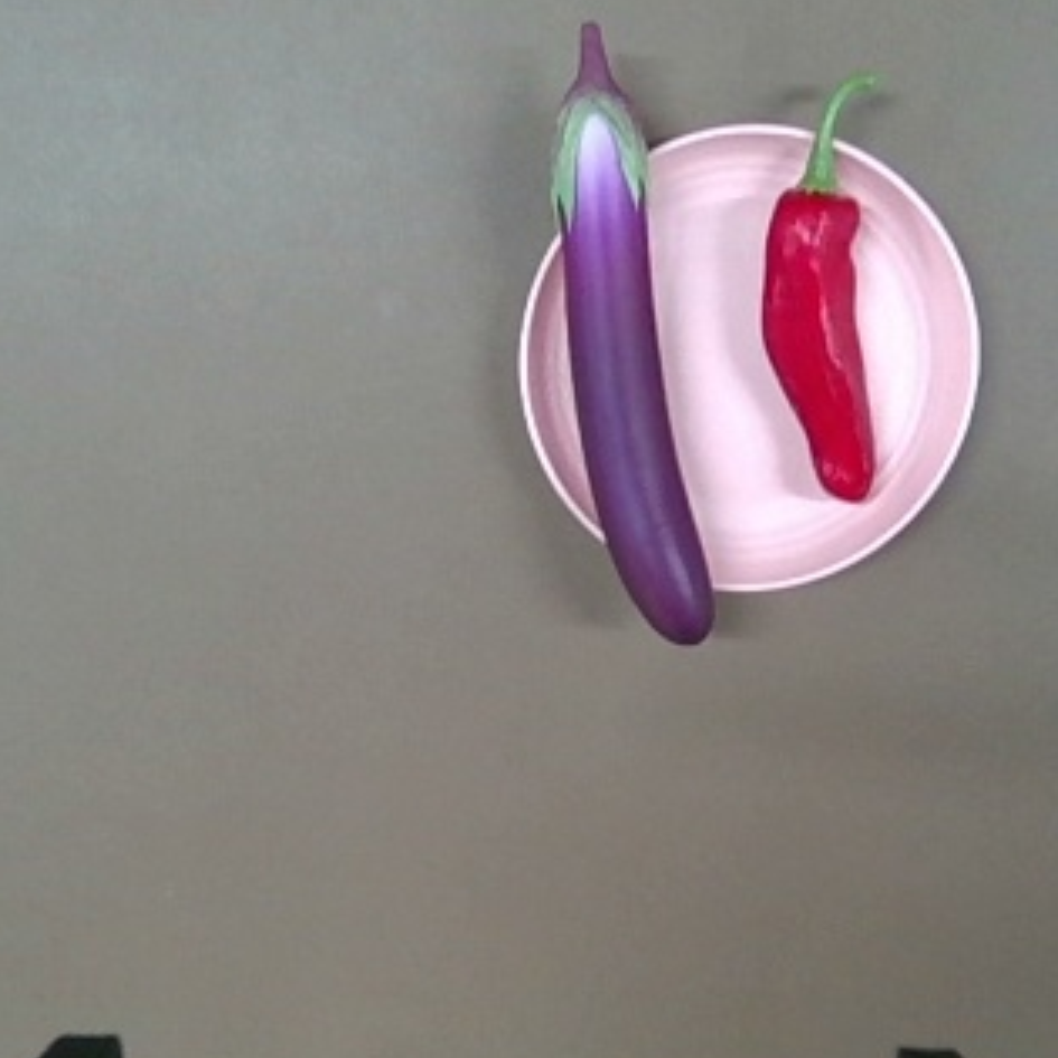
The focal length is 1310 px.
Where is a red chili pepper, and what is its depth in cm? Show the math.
Pixel: (807, 300)
Edge pixels: (819, 132), (819, 475)
Span in the image = 475 − 132 = 343 px
True span ≈ 14.4 cm
Depth = focal length × true span ÷ span in the image = 1310 × 14.4 ÷ 343 = 55.0 cm
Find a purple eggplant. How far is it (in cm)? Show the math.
Pixel: (599, 179)
Edge pixels: (579, 70), (664, 631)
Span in the image = √((664 − 579)² + (631 − 70)²) = 567 px
True span ≈ 22.9 cm
Depth = focal length × true span ÷ span in the image = 1310 × 22.9 ÷ 567 = 52.9 cm
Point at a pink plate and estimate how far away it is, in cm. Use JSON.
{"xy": [777, 532], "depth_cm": 59.9}
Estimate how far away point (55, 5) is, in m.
0.557
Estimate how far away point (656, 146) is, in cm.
56.7
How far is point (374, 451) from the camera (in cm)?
60.3
